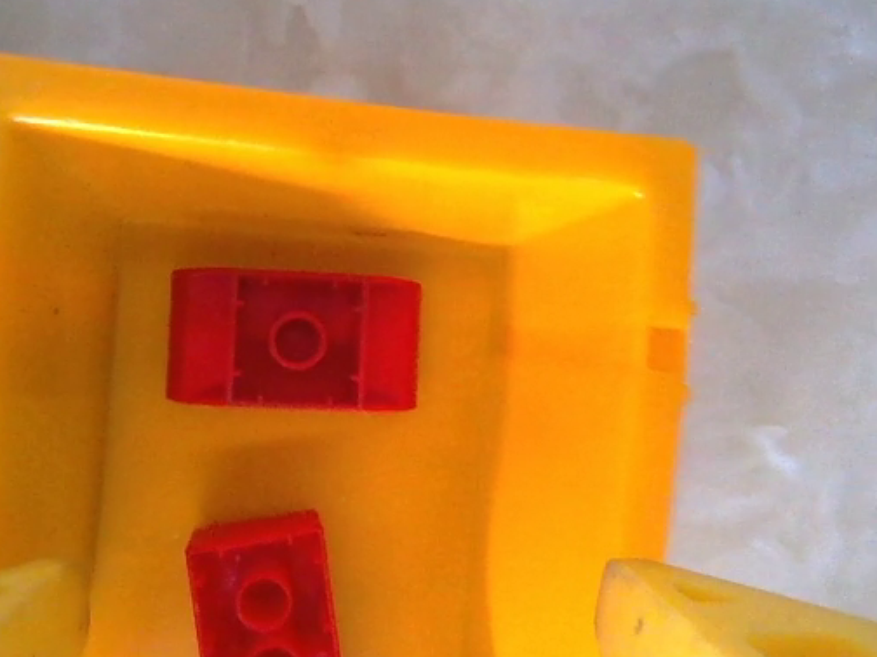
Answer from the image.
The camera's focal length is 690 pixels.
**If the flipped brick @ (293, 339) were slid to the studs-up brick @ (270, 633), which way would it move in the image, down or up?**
Down.

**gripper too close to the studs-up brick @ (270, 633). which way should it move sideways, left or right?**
Right.

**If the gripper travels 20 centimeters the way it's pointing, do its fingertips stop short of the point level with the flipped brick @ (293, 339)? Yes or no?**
No.

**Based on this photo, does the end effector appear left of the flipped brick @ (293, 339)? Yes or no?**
No.

